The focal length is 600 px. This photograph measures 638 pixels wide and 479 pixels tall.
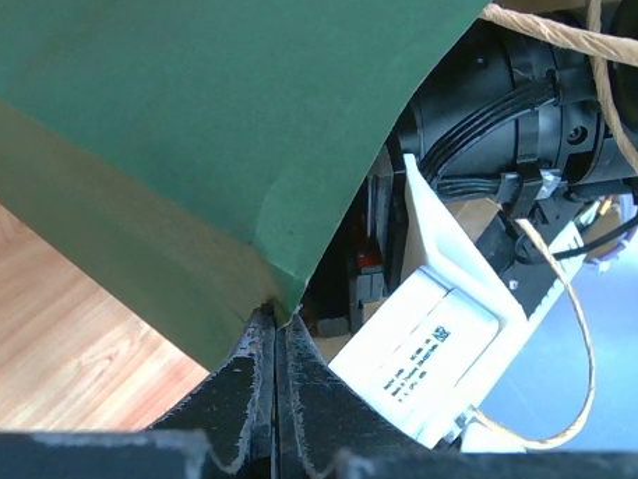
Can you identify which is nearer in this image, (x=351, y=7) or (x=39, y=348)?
(x=351, y=7)

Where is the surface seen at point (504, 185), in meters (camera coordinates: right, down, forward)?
(0.059, -0.017, 0.197)

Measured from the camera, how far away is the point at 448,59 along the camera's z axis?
7.16 inches

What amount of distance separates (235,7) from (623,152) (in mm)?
118

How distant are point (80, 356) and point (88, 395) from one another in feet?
0.08

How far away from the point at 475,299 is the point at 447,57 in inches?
3.05

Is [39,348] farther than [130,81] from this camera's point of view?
Yes

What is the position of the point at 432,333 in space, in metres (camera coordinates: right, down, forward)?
(0.026, 0.022, 0.142)

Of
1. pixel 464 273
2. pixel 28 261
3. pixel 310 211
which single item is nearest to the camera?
pixel 310 211

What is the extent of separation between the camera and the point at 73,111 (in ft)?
0.47

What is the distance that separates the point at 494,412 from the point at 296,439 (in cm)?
48.4

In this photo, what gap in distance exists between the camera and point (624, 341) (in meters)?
0.62

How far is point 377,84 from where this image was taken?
136 millimetres

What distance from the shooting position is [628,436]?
0.62m

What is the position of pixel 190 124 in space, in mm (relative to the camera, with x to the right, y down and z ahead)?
(-29, -26, 136)

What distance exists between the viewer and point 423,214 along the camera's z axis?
15.5 centimetres

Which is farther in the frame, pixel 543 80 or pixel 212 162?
pixel 543 80

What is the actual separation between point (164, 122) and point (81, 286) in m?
0.23

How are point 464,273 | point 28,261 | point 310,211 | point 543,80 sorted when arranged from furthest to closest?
1. point 28,261
2. point 543,80
3. point 464,273
4. point 310,211

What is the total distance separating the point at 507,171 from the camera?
0.634ft

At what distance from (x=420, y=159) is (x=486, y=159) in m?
0.02

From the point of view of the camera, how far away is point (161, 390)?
366 mm

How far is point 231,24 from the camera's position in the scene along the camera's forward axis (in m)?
0.14
